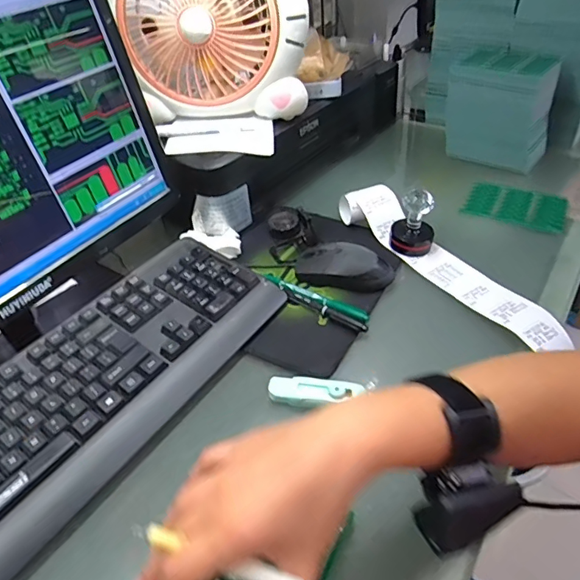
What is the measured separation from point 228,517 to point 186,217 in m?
0.421

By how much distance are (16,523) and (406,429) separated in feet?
0.973

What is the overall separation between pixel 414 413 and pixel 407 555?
0.127m

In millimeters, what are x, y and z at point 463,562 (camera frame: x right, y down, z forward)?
(116, 179, 340)

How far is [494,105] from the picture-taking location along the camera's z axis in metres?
0.681

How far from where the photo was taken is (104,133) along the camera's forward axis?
50.6cm

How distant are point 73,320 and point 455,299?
15.99 inches

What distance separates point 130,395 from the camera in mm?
439

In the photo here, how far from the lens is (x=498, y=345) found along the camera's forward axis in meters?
0.485

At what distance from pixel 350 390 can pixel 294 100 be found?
0.375m

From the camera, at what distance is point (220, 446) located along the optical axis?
34.6 cm

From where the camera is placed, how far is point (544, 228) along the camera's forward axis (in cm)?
60.8

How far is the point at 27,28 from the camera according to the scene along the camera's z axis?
41.8cm

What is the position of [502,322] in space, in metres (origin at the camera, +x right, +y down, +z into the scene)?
(0.215, 0.031, 0.488)

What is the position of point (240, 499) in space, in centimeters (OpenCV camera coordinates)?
(-2.8, 11.7, 28.3)

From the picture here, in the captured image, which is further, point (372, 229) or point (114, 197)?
point (372, 229)

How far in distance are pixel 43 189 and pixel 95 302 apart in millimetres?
127

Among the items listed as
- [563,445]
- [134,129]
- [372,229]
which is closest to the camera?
[563,445]

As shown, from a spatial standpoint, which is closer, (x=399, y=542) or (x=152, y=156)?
(x=399, y=542)

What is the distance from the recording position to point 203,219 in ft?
2.020

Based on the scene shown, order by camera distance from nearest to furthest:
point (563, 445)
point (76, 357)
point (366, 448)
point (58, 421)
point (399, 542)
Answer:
point (366, 448), point (563, 445), point (399, 542), point (58, 421), point (76, 357)

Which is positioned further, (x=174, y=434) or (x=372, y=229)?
(x=372, y=229)

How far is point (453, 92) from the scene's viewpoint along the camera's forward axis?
2.368ft
